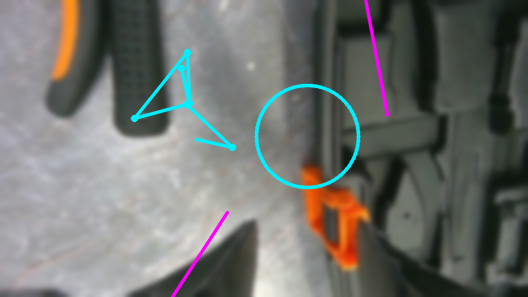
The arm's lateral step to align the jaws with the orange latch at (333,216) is 0.5 inches right.
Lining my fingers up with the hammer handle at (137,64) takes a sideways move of 2.6 inches left.
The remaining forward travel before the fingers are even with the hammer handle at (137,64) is 1.7 inches.
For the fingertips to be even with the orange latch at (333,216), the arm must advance 0.6 inches.
